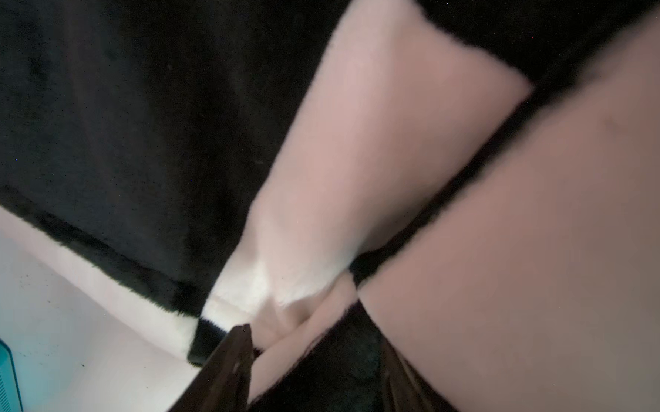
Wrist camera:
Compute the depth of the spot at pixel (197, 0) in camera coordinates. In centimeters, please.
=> 7.4 cm.
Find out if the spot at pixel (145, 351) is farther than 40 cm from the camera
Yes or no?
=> No.
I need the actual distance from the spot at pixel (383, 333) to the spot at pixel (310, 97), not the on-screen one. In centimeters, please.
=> 8.3 cm.
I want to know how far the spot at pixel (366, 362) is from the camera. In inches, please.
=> 4.1 in.
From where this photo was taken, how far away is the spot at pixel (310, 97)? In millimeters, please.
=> 82 mm.
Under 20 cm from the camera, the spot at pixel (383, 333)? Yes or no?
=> Yes.
